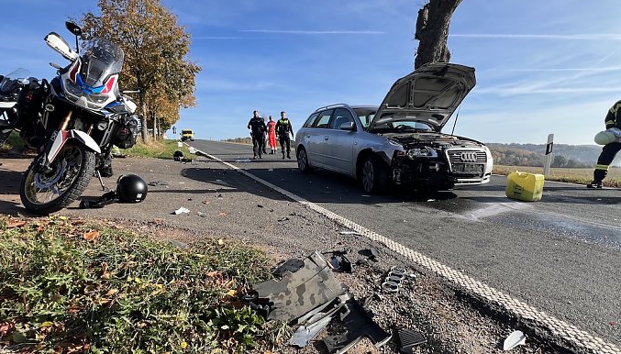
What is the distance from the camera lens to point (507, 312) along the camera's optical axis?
1.94 m

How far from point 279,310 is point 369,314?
0.50 meters

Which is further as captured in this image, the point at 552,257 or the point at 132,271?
the point at 552,257

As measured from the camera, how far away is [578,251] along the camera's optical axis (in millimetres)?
3059

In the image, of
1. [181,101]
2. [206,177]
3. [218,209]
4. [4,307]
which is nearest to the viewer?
[4,307]

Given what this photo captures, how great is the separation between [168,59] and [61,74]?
15.6m

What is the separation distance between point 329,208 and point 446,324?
116 inches

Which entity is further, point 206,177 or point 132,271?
point 206,177

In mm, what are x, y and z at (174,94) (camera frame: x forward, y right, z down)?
(18983, -7590, -4654)

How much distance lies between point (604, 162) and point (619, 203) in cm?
265

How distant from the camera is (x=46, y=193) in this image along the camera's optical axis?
358cm

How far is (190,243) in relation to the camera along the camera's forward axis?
9.10ft

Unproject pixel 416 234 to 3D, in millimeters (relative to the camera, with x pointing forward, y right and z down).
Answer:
(3547, 1100, 589)

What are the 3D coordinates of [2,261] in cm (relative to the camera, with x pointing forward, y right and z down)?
(198, -176, 48)

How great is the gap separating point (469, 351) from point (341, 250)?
1.38 meters

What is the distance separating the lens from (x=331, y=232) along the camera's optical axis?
3.51m

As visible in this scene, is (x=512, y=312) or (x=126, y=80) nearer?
(x=512, y=312)

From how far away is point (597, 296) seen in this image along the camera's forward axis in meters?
2.16

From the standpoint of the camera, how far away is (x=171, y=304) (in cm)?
174

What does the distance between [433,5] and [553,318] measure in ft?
28.2

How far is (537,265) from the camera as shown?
2.70 meters

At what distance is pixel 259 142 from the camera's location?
13.8m

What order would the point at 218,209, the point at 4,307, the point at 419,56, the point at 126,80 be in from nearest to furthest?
the point at 4,307 < the point at 218,209 < the point at 419,56 < the point at 126,80
